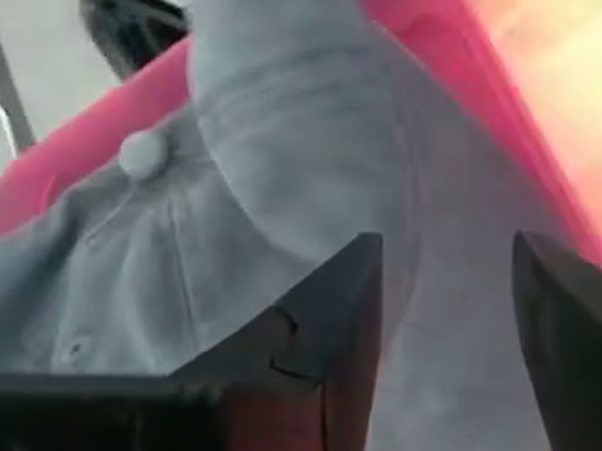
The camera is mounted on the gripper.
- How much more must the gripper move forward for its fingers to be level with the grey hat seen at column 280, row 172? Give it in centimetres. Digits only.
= 3.7
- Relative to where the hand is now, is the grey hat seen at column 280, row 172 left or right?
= left
